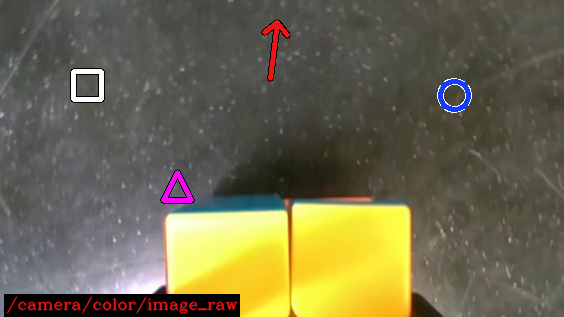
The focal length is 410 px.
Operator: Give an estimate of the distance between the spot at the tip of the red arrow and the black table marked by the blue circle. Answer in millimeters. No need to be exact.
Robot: 62
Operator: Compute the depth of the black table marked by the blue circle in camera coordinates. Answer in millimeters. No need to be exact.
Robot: 130
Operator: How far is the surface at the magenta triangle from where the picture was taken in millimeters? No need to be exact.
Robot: 130
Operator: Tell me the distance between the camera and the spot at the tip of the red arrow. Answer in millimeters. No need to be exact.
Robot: 134
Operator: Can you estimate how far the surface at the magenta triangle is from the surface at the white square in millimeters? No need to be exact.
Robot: 45
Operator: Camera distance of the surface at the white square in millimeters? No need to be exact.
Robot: 134
